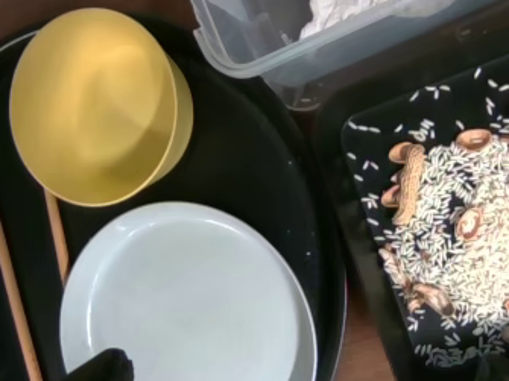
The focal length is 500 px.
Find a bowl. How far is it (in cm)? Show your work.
Position in the image: (99, 90)
Opposite edges: (24, 163), (164, 53)
Size in the image = √((164 − 24)² + (163 − 53)²) = 178 px
Real size ≈ 11.5 cm
Depth = focal length × real size ÷ size in the image = 500 × 11.5 ÷ 178 = 32.3 cm
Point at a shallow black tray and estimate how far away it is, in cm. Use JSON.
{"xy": [245, 173], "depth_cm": 32.6}
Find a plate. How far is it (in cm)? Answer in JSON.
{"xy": [184, 295], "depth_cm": 34.0}
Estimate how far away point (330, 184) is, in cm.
31.2
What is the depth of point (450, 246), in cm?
29.5
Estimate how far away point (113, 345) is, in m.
0.35
